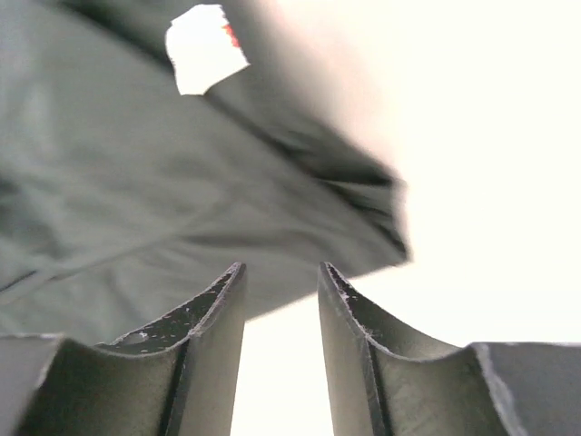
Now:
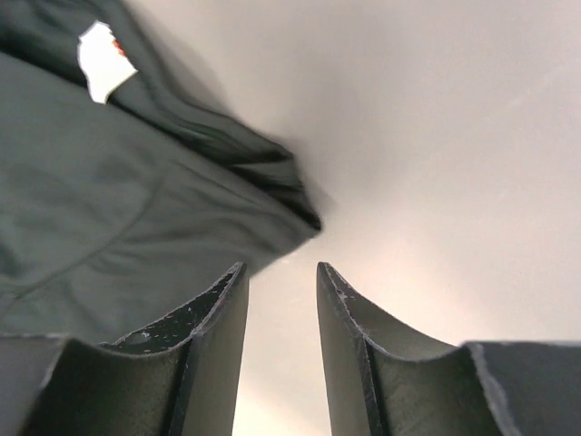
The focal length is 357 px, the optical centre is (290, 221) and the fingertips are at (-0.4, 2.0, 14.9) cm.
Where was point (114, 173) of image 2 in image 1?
[187, 169]
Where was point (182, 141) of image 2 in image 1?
[277, 149]
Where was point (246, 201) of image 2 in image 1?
[333, 219]
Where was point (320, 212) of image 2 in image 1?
[409, 240]
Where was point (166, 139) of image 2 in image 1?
[260, 144]
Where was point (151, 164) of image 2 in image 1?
[233, 168]
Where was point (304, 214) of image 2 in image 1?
[394, 241]
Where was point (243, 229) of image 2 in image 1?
[322, 247]
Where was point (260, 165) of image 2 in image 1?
[358, 186]
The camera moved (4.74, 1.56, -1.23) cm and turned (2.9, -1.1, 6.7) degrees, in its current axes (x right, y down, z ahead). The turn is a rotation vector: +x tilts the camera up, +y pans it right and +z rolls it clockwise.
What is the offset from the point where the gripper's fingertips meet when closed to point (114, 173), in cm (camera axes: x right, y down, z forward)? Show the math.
Same point in image 1: (187, 169)
Lens distortion: small
Without the rotation = (187, 169) rotated by (-2.9, 1.1, -6.7) degrees = (191, 199)
Parallax in x = 191 - 114 = 77 px
Pixels from centre = 191 - 290 = -99 px
Depth = (focal length * move right - pixels from centre * move ahead) / parallax = (357 * 4.74 - (-99) * (-1.23)) / 77 = (1692.18 - 121.77) / 77 = 1570.41 / 77 = 20.4 cm
Right of the camera = (x - centre x) * depth / focal length = (114 - 290) * 20.4 / 357 = -10.1 cm
Down from the camera = (y - centre y) * depth / focal length = (173 - 221) * 20.4 / 357 = -2.7 cm
From the fingertips = (right, down, depth) - fingertips = (-10.1, -2.7, 20.4) - (-0.4, 2.0, 14.9) = (-9.7, -4.7, 5.5) cm
Between the fingers? no
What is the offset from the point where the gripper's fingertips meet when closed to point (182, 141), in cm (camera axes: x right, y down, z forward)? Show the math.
Same point in image 1: (277, 149)
Lens distortion: small
Without the rotation = (277, 149) rotated by (-2.9, 1.1, -6.7) degrees = (277, 169)
Parallax in x = 277 - 182 = 95 px
Pixels from centre = 277 - 290 = -13 px
Depth = (focal length * move right - pixels from centre * move ahead) / parallax = (357 * 4.74 - (-13) * (-1.23)) / 95 = (1692.18 - 15.99) / 95 = 1676.19 / 95 = 17.6 cm
Right of the camera = (x - centre x) * depth / focal length = (182 - 290) * 17.6 / 357 = -5.3 cm
Down from the camera = (y - centre y) * depth / focal length = (141 - 221) * 17.6 / 357 = -3.9 cm
From the fingertips = (right, down, depth) - fingertips = (-5.3, -3.9, 17.6) - (-0.4, 2.0, 14.9) = (-4.9, -5.9, 2.7) cm
Between the fingers? no
